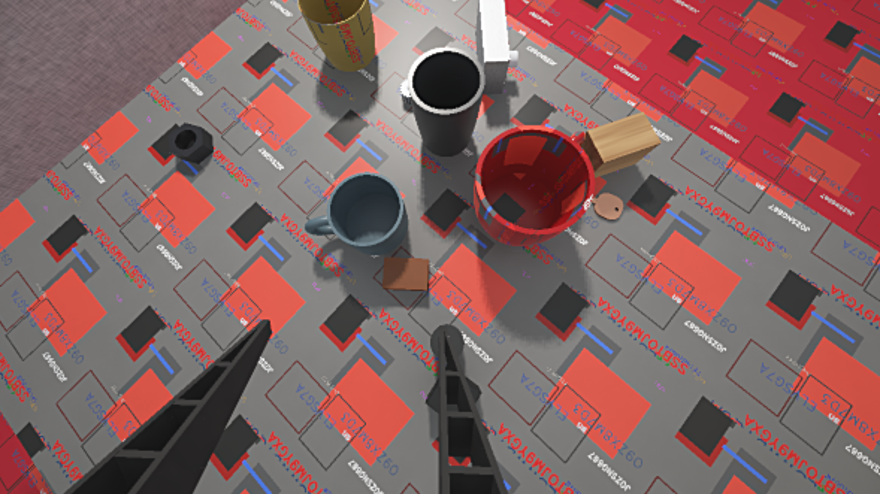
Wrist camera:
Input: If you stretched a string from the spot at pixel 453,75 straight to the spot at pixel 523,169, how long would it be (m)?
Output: 0.119
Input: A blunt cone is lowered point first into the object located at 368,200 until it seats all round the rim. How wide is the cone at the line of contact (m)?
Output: 0.065
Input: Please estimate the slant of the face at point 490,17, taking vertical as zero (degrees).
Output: 90
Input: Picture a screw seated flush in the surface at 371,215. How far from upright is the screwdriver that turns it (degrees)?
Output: 0
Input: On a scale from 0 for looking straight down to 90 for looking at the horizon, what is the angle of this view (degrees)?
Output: 11
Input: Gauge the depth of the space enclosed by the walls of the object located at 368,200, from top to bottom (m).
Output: 0.053
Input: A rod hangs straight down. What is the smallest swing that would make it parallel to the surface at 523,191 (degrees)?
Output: 90
